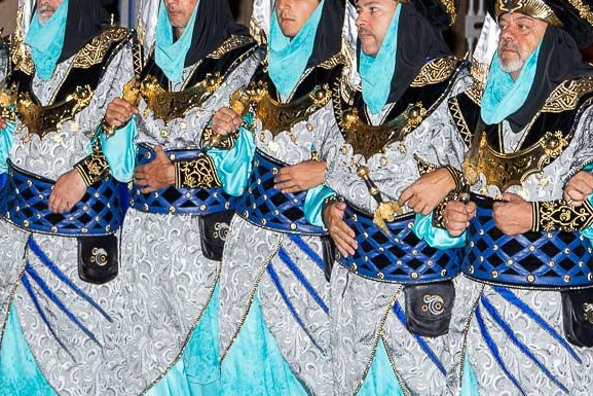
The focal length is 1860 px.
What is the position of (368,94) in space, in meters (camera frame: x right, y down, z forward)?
(0.25, -0.36, 6.51)

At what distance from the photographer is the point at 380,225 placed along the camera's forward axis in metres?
6.38

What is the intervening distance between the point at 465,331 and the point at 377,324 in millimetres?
312

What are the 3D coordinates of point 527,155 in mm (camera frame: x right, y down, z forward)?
(753, -137, 6105)

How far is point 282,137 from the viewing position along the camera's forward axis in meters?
6.87

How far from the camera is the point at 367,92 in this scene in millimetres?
6514

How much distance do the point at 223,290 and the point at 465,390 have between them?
1.18 metres

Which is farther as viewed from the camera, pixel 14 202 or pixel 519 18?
pixel 14 202

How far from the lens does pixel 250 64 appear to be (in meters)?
7.19

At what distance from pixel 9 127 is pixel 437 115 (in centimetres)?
193

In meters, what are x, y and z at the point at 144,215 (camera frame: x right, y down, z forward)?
(-0.59, 0.07, 7.26)

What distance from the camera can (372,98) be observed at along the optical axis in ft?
21.3

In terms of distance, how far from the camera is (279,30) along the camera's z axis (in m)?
6.99

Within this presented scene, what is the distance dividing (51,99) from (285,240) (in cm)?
116

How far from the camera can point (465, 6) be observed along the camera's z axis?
19.1 meters

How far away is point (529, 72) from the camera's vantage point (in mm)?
6154

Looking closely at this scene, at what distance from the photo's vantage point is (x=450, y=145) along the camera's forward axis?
251 inches

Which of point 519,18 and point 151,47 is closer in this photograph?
point 519,18

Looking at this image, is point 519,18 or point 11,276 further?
point 11,276

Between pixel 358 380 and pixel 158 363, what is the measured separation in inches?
41.2

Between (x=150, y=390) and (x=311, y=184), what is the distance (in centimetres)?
113
